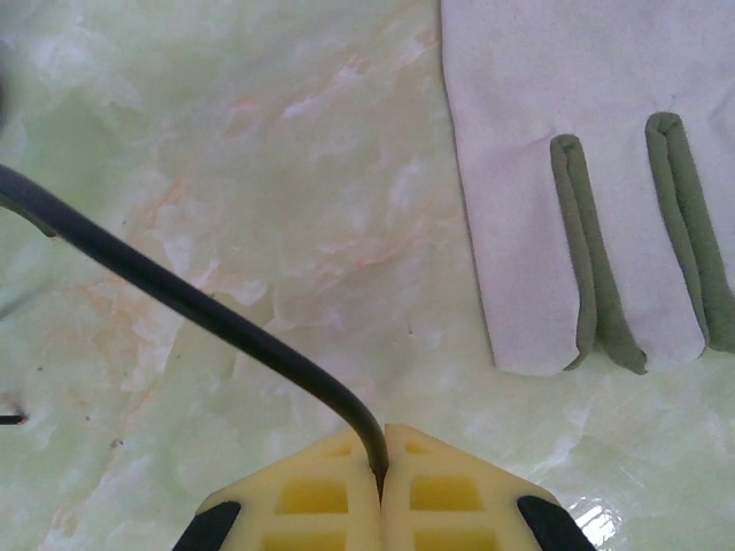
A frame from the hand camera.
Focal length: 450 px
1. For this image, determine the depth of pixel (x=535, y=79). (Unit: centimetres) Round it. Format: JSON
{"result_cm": 17}
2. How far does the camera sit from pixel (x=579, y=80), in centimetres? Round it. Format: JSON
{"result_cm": 16}
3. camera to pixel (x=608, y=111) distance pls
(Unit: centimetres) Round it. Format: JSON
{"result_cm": 16}
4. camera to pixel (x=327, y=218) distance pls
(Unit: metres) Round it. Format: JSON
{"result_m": 0.17}
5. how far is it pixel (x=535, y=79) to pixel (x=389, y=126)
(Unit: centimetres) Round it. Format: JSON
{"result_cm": 6}
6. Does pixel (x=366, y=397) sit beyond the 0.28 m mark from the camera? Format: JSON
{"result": false}
